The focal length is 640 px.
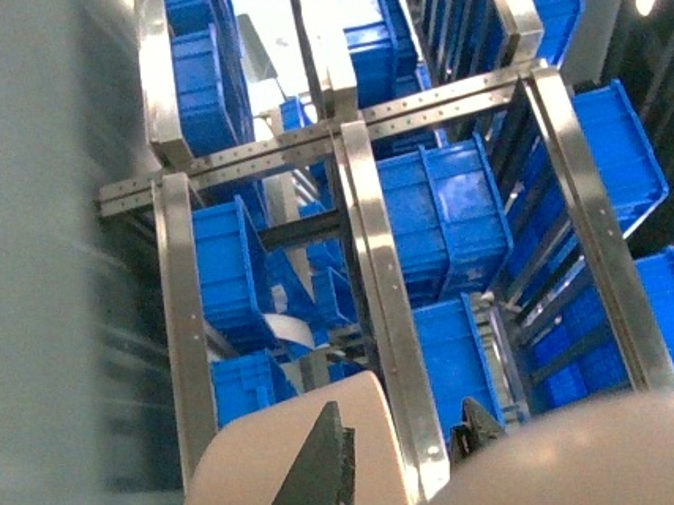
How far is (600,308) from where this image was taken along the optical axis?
5.378 feet

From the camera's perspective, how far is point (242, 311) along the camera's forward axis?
171.0 centimetres

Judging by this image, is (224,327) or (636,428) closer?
(636,428)

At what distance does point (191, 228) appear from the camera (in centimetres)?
178.1

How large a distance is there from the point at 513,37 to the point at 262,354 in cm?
113.1

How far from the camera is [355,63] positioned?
191.5cm

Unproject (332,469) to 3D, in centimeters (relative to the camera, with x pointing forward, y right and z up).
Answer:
(8.4, -0.1, -2.9)

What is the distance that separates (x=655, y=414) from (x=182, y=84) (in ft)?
6.720

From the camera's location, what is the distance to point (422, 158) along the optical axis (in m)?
1.764

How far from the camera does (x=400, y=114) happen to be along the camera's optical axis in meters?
1.901

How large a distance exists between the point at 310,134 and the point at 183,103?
402 mm

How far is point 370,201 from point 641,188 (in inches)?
27.15

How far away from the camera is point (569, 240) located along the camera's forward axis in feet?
5.854

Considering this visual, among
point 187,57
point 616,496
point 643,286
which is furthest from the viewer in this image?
point 187,57

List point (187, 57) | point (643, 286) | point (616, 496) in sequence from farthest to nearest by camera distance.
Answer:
point (187, 57) > point (643, 286) > point (616, 496)

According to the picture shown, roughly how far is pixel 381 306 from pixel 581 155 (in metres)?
0.653

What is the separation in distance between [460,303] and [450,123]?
607 millimetres

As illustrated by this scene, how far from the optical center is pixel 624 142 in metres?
1.652

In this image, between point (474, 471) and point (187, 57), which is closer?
point (474, 471)

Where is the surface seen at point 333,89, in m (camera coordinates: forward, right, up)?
(1.817, -0.010, 0.466)

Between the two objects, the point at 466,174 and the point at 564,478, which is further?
the point at 466,174

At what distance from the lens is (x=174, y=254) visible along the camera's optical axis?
174.5 cm

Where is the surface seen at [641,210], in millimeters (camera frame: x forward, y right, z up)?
(1613, 776, 106)
